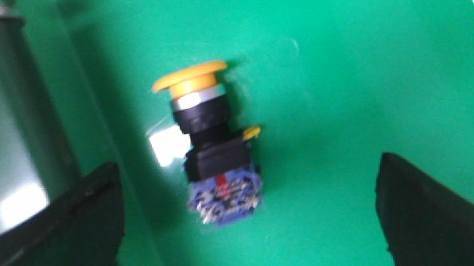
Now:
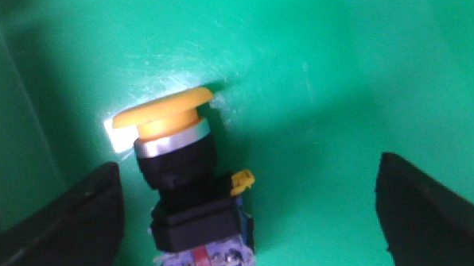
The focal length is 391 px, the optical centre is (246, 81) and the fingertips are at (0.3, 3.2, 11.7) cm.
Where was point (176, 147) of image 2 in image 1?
[200, 101]
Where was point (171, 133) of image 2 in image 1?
[196, 91]
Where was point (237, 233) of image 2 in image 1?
[248, 163]
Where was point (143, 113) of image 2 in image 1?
[174, 76]
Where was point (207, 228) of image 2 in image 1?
[226, 160]
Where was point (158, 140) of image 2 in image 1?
[186, 97]
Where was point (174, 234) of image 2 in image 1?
[201, 166]
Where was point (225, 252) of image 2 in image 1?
[240, 178]
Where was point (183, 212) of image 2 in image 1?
[207, 150]
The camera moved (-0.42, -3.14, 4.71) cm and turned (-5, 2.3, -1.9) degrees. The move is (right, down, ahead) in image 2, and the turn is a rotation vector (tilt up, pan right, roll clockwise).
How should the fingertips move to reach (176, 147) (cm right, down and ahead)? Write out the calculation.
In image 1: (200, 101)
Lens distortion: small
Corrected for the turn = (200, 101) rotated by (5, -2.3, 1.9) degrees = (184, 65)
Parallax in y = 65 - 147 = -82 px
Pixels from centre = 65 - 81 = -16 px
Depth = (focal length * move down - pixels from centre * move ahead) / parallax = (391 * (-3.14) - (-16) * 4.71) / (-82) = (-1227.74 - (-75.36)) / (-82) = -1152.38 / (-82) = 14.1 cm
Right of the camera = (x - centre x) * depth / focal length = (176 - 246) * 14.1 / 391 = -2.5 cm
Down from the camera = (y - centre y) * depth / focal length = (147 - 81) * 14.1 / 391 = 2.4 cm
From the fingertips = (right, down, depth) - fingertips = (-2.5, 2.4, 14.1) - (0.3, 3.2, 11.7) = (-2.8, -0.8, 2.4) cm
Between the fingers? no
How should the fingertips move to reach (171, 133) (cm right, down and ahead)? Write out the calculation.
In image 1: (196, 91)
Lens distortion: small
Corrected for the turn = (196, 91) rotated by (5, -2.3, 1.9) degrees = (180, 55)
Parallax in y = 55 - 133 = -78 px
Pixels from centre = 55 - 81 = -26 px
Depth = (focal length * move down - pixels from centre * move ahead) / parallax = (391 * (-3.14) - (-26) * 4.71) / (-78) = (-1227.74 - (-122.46)) / (-78) = -1105.28 / (-78) = 14.2 cm
Right of the camera = (x - centre x) * depth / focal length = (171 - 246) * 14.2 / 391 = -2.7 cm
Down from the camera = (y - centre y) * depth / focal length = (133 - 81) * 14.2 / 391 = 1.9 cm
From the fingertips = (right, down, depth) - fingertips = (-2.7, 1.9, 14.2) - (0.3, 3.2, 11.7) = (-3.0, -1.3, 2.5) cm
Between the fingers? no
